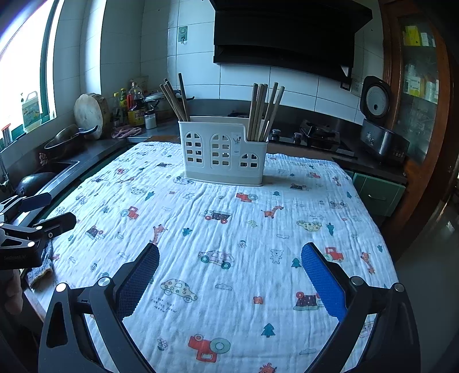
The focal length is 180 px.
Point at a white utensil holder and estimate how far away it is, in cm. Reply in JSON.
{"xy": [219, 154], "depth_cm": 37.2}
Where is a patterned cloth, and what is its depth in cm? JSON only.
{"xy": [231, 299], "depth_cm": 19.5}
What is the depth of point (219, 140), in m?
0.352
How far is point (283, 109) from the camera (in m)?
1.028
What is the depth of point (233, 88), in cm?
103.7
